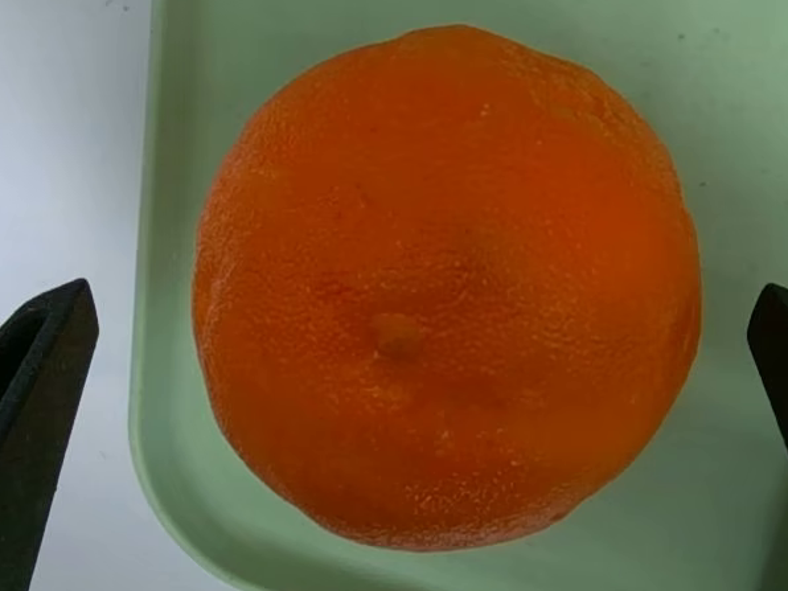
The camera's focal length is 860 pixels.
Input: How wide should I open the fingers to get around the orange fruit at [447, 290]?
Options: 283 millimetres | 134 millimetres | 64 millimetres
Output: 64 millimetres
